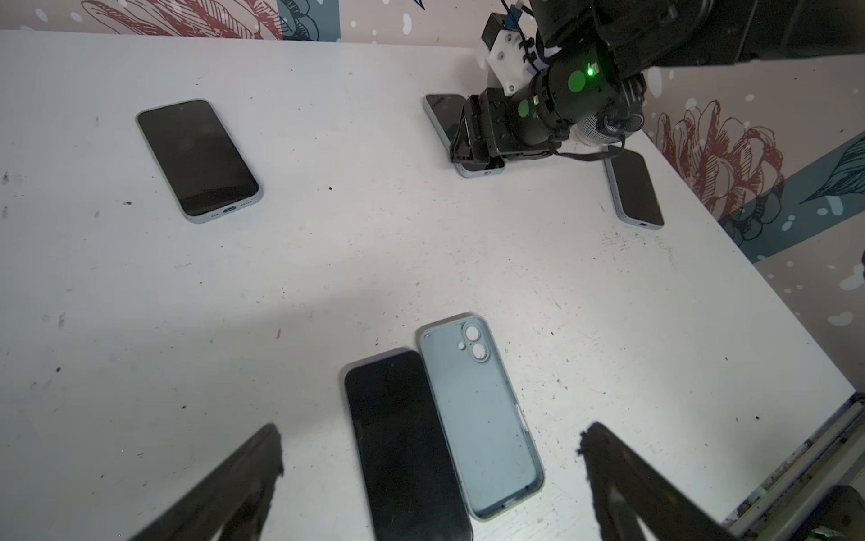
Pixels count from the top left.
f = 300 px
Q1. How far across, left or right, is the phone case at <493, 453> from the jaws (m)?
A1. 0.058 m right

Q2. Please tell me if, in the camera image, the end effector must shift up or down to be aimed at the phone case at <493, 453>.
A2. down

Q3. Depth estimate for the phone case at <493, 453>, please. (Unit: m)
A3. roughly 0.267 m

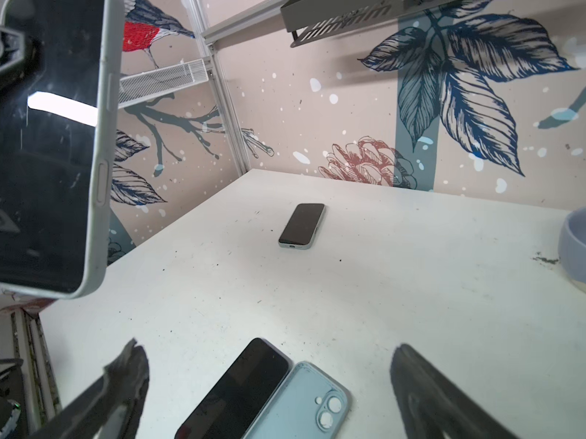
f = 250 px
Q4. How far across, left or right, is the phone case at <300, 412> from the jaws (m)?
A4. 0.036 m right

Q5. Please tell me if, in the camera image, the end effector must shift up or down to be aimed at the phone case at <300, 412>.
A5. down

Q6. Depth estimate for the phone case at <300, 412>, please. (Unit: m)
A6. roughly 0.285 m

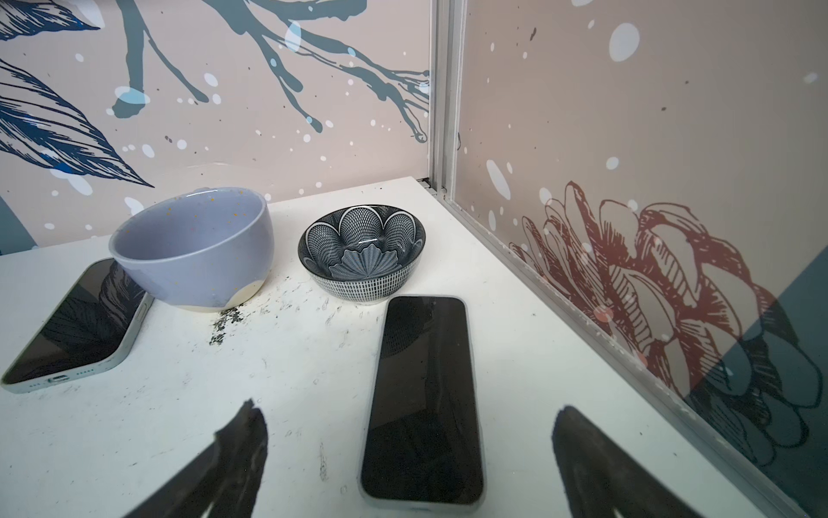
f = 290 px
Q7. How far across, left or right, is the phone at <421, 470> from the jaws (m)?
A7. 0.006 m right

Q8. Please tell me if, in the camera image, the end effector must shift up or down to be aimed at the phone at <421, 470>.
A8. down

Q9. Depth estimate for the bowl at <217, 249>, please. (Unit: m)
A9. roughly 0.224 m

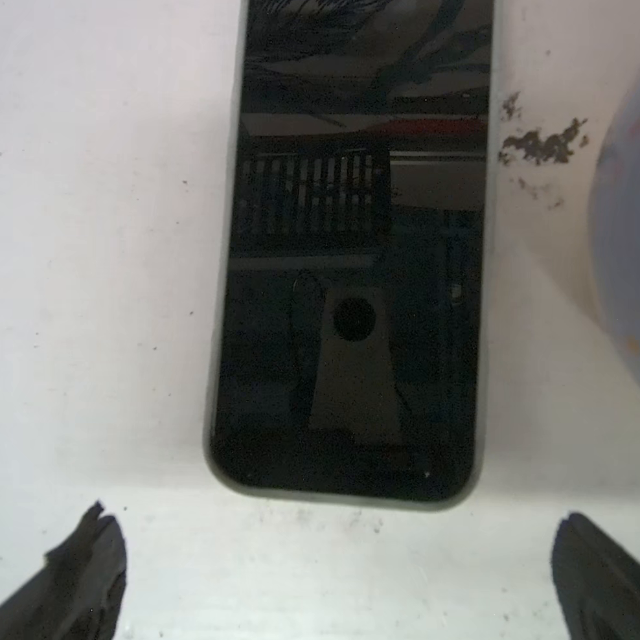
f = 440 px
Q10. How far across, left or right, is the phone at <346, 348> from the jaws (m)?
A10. 0.003 m right

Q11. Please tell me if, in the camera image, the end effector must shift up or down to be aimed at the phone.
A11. up

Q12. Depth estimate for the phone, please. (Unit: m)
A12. roughly 0.120 m

